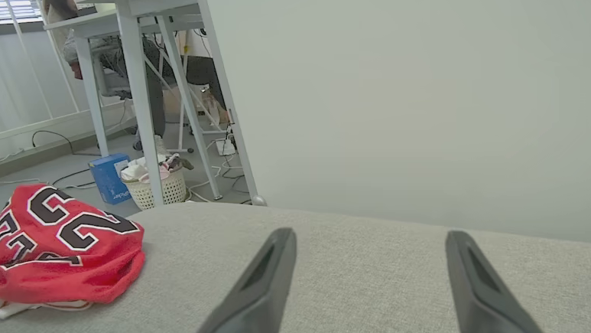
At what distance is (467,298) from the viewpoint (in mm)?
78

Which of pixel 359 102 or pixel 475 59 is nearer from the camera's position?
pixel 475 59

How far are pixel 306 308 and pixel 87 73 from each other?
186.4 cm

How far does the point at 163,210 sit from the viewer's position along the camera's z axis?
2.183ft

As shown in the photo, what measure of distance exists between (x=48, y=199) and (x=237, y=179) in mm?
1438

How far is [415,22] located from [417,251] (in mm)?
363

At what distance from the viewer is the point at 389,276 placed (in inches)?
13.37

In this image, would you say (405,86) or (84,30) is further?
(84,30)

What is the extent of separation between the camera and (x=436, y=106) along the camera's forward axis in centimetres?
59.0

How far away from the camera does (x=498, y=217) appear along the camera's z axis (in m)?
0.59

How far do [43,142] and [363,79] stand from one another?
3056 millimetres

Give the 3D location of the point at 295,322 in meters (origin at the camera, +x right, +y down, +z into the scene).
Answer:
(-0.001, 0.131, 0.308)

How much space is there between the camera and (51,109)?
3072 mm

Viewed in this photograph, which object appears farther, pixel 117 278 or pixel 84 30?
pixel 84 30

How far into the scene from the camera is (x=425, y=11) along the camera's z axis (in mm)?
552

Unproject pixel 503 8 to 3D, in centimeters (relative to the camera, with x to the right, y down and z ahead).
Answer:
(27.8, -21.3, 48.7)

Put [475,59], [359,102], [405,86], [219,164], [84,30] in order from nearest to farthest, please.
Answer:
[475,59]
[405,86]
[359,102]
[84,30]
[219,164]

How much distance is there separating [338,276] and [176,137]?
243.6 centimetres

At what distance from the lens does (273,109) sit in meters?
0.81

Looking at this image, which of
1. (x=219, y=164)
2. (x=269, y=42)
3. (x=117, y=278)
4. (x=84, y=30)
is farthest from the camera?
(x=219, y=164)

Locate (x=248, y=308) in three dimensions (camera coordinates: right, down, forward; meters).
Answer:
(-0.010, 0.031, 0.082)

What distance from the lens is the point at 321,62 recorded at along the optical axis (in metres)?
0.69

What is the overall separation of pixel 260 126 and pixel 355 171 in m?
0.24
